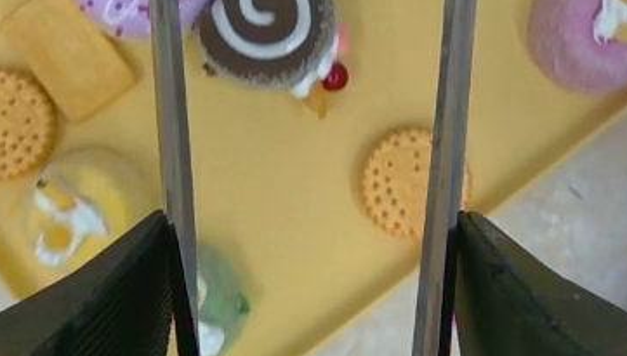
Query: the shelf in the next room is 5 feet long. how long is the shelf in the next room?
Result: it's 5 feet long.
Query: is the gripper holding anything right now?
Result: no, nothing between its fingers
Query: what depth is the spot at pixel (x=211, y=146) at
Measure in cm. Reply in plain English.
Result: Its depth is about 33.1cm.
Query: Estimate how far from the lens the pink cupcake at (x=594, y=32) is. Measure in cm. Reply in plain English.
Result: About 30.7cm from the camera.
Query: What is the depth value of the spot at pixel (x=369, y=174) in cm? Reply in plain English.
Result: Depth: 32.4cm.
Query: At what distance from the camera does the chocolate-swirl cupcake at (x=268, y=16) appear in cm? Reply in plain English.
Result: Depth: 29.8cm.
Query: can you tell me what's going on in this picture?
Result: a gripper is hovering over a yellow tray with toy sweets and biscuits spread around on it.
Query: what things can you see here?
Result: toy cakes, donuts, biscuits, a yellow tray and gripper fingers
